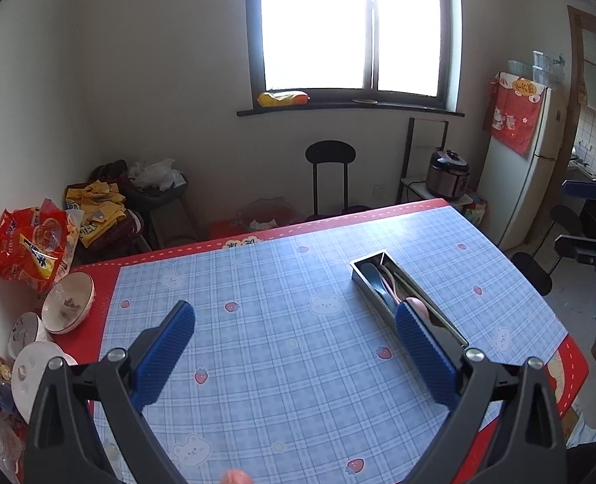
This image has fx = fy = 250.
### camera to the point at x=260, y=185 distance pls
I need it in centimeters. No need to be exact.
Roughly 134 cm.

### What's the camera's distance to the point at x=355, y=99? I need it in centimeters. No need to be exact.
That's 127 cm.

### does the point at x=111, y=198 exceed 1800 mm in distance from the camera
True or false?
false

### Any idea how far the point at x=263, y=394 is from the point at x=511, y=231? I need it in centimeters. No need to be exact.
Estimated: 208 cm.

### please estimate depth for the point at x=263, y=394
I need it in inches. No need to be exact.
14 in.

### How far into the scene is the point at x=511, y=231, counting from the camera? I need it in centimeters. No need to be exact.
The depth is 145 cm.

